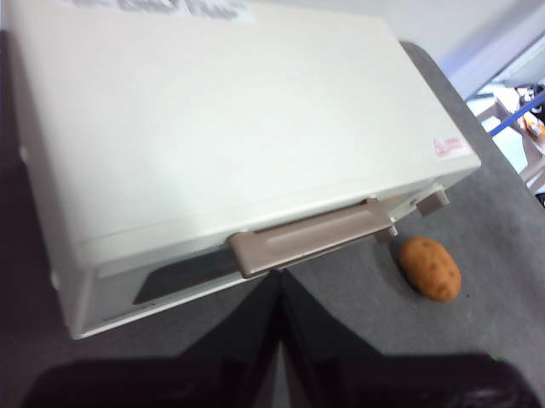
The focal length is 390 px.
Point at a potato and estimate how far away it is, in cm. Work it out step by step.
Pixel: (430, 268)
Endpoints: (413, 283), (449, 253)
Size in the image = √((449 − 413)² + (283 − 253)²) = 47 px
Physical size ≈ 6.2 cm
Depth = focal length × physical size ÷ size in the image = 390 × 6.2 ÷ 47 = 51.4 cm
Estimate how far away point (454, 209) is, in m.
0.67
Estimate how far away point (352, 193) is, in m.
0.28
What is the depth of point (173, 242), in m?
0.20
